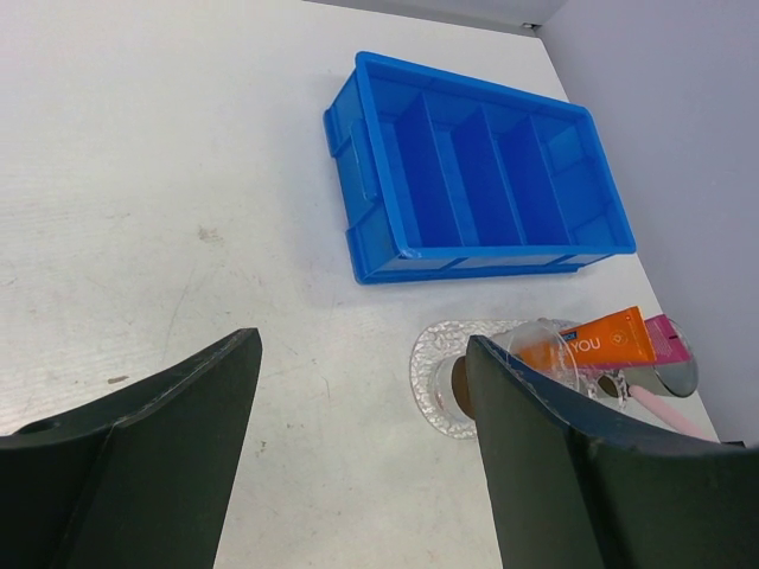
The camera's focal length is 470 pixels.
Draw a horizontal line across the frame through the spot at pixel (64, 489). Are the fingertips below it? No.
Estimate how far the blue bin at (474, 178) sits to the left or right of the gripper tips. Compared with the fingertips, the blue bin at (474, 178) sits off to the side by 0.111 meters to the right.
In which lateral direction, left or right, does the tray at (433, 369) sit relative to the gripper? The lateral correction needed for the tray at (433, 369) is to the right.
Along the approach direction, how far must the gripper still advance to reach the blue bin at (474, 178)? For the fingertips to be even with the blue bin at (474, 178), the arm must advance 0.355 meters.
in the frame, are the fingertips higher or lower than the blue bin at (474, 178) In the frame, the fingertips appear lower than the blue bin at (474, 178).
